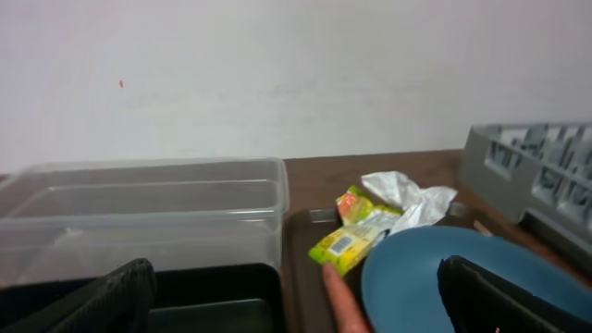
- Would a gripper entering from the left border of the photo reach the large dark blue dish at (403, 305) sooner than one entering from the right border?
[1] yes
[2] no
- 2
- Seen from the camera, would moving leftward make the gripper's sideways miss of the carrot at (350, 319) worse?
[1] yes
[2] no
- 1
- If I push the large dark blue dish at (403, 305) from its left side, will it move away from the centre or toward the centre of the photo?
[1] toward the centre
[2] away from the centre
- 2
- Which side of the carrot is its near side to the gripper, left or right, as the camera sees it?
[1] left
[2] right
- 1
